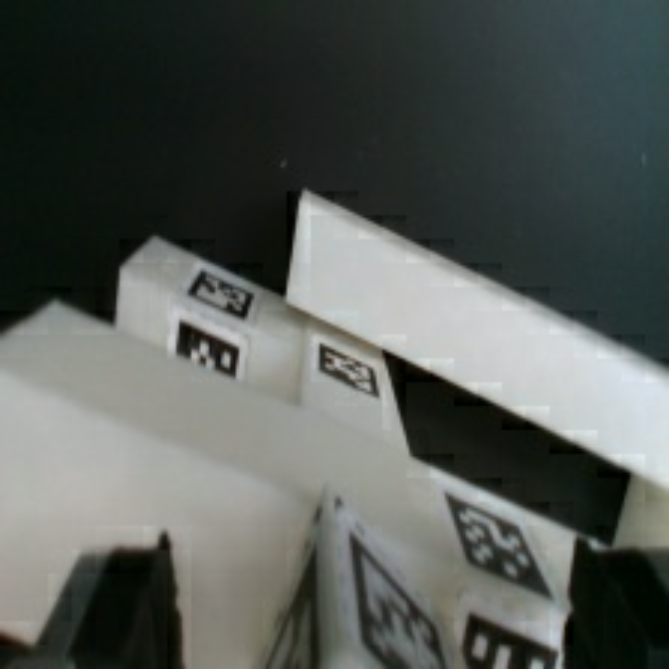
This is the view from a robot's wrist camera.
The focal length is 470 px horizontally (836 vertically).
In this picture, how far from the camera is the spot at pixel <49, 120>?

17.6 centimetres

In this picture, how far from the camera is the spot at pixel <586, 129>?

18.0 centimetres

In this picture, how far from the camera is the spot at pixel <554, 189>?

18.3 centimetres

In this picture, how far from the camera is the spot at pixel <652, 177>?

18.3 centimetres

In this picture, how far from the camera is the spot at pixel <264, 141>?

17.8 centimetres

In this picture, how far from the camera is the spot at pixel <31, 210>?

18.0 centimetres

